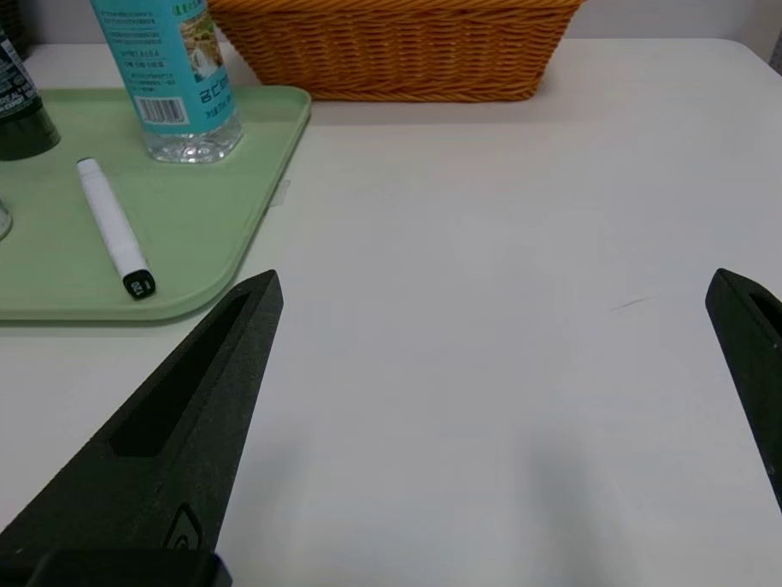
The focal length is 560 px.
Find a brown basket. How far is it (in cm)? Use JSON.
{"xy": [358, 50], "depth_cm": 41.2}
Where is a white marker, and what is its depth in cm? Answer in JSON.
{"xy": [119, 238], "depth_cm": 28.6}
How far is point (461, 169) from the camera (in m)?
0.360
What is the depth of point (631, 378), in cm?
23.4
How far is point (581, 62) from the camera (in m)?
0.495
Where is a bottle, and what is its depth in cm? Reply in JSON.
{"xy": [161, 31], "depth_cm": 31.5}
